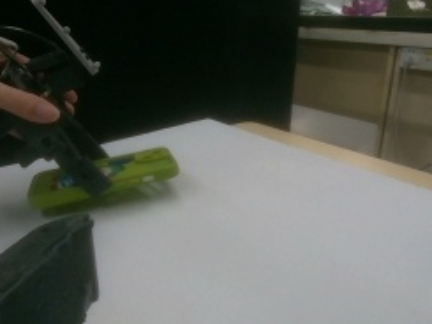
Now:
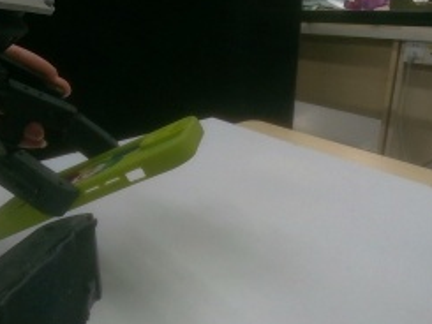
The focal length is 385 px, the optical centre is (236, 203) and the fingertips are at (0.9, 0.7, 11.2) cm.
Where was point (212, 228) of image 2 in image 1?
[206, 223]
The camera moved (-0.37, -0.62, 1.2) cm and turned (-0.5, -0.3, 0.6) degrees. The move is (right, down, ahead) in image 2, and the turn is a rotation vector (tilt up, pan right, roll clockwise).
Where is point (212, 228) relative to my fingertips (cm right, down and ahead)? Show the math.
Match in image 1: (206, 223)
Lens distortion: small
Corrected for the turn = (206, 223) rotated by (0.5, 0.3, -0.6) degrees = (208, 220)
Disparity in y = 220 − 228 = -8 px, too small to triangulate
Depth by eye ≈ 35.8 cm
Right of the camera = (x − centre x) × depth ÷ focal length = (212 − 236) × 35.8 ÷ 385 = -2.2 cm
Down from the camera = (y − centre y) × depth ÷ focal length = (228 − 203) × 35.8 ÷ 385 = 2.3 cm
Offset = (right, down, depth) − fingertips = (-2.2, 2.3, 35.8) − (0.9, 0.7, 11.2) = (-3.1, 1.6, 24.6) cm
Would closing now pinch that exact spot? no
